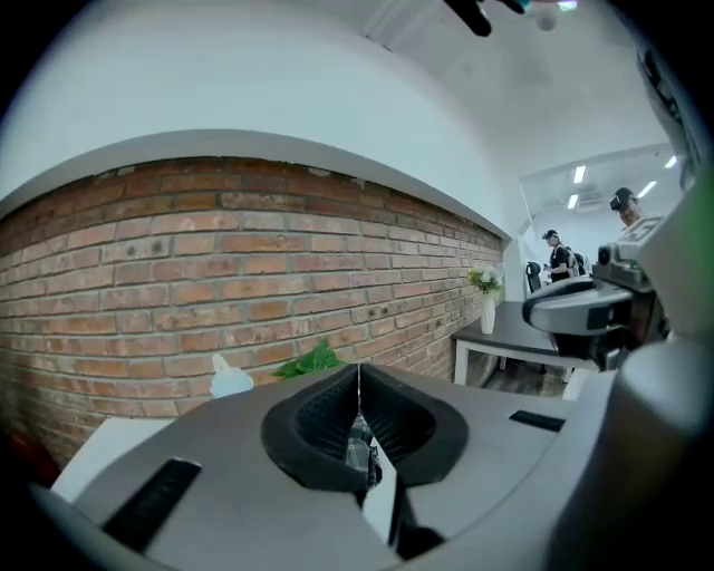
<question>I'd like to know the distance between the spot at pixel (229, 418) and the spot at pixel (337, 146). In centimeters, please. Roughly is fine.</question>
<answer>54</answer>
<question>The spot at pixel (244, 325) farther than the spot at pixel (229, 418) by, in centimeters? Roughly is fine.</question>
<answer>35</answer>
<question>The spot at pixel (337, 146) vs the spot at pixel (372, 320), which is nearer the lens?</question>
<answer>spot at pixel (337, 146)</answer>
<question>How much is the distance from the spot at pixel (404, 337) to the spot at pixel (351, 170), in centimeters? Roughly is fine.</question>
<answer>66</answer>
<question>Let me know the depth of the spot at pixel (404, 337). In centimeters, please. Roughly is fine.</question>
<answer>67</answer>
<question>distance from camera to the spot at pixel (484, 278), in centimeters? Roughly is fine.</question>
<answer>71</answer>
